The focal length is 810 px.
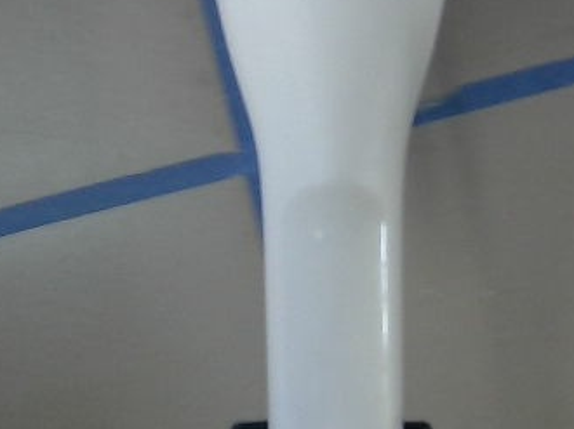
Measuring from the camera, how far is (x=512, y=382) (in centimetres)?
31.5

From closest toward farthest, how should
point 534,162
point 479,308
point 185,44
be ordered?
point 185,44, point 534,162, point 479,308

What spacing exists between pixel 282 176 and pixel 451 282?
0.575 ft

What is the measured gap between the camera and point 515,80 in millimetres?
269

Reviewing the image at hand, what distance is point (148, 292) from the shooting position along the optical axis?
28.7 cm

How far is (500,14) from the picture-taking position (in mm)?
260

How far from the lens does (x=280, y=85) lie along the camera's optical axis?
131mm

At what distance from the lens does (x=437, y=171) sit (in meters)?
0.279

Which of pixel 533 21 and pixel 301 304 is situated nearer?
pixel 301 304

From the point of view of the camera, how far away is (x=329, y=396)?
0.137 meters

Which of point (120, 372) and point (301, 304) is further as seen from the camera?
point (120, 372)

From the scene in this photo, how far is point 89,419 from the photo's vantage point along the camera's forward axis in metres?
0.305

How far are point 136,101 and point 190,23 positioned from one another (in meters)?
0.031

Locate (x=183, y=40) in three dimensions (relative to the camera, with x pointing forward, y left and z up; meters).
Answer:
(0.254, 0.033, 0.055)

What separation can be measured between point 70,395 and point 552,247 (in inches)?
7.26

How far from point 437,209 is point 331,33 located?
0.167 meters

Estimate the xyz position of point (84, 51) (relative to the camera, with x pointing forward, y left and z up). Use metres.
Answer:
(0.253, 0.064, 0.052)

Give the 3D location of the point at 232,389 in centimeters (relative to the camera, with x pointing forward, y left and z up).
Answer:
(30.5, 2.1, -6.6)

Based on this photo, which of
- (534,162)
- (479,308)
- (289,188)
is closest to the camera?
(289,188)

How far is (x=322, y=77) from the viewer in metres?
0.128

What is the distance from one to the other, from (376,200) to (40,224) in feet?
0.559

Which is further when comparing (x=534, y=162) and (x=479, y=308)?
(x=479, y=308)

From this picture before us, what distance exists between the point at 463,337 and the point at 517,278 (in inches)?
1.18
